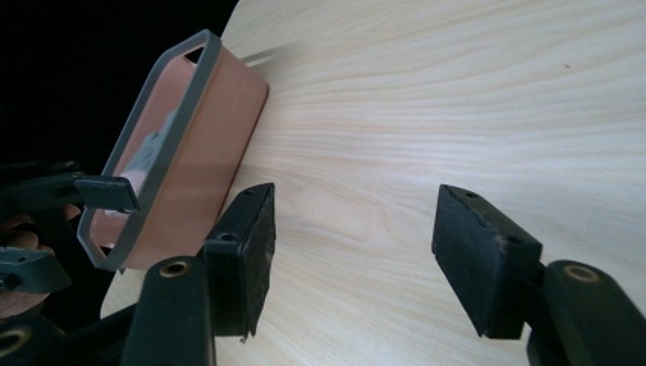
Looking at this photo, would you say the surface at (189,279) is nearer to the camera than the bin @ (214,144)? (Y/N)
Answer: Y
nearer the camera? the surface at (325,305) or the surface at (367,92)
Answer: the surface at (325,305)
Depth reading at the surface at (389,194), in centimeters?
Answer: 22.7 cm
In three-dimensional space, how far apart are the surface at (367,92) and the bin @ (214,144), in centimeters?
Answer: 17.5 cm
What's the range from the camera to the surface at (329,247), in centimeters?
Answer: 24.6 cm
